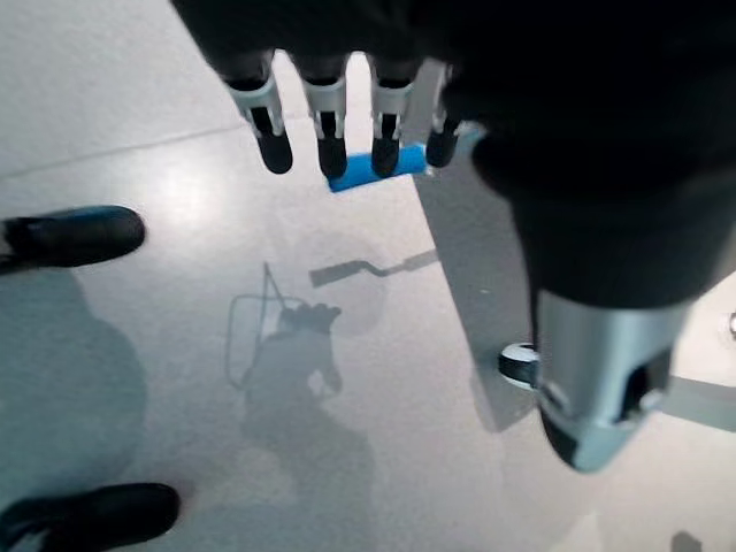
- From this vantage point, how far off is the surface at (397, 211)? Round it.
- Approx. 60 centimetres
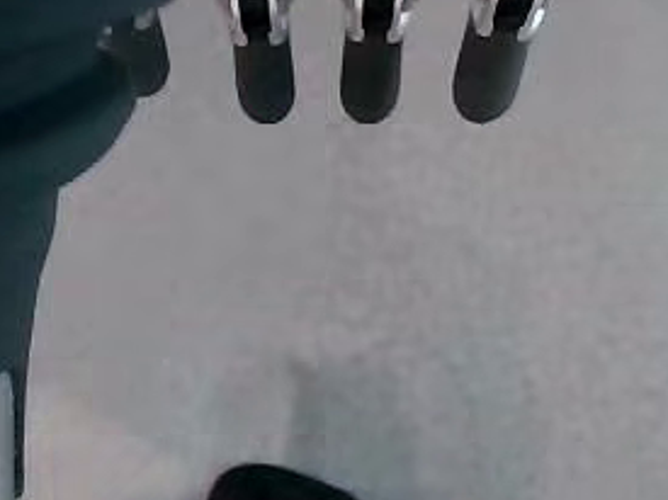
- From this vantage point, how far off is the surface at (81, 93)? Round it.
- Approx. 7 centimetres
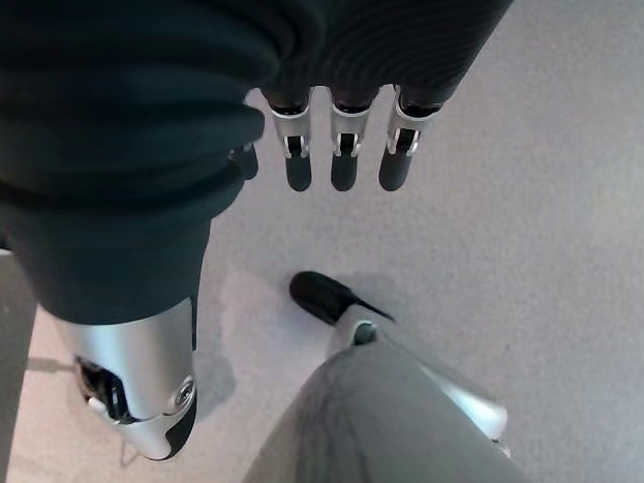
- From this vantage point, how far off is the surface at (508, 332)? Round it.
- Approx. 56 centimetres
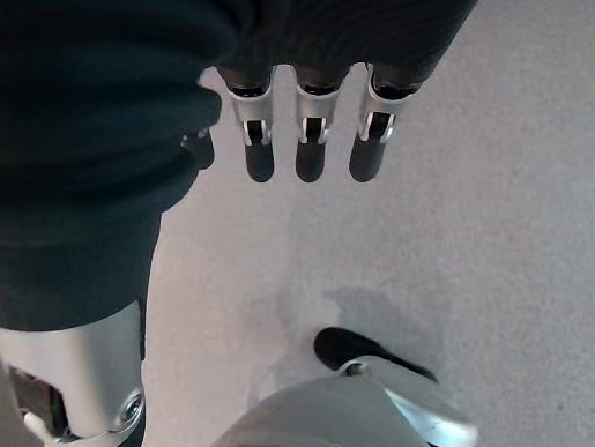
- From this vantage point, how far off is the surface at (172, 139)? Round it.
- Approx. 7 centimetres
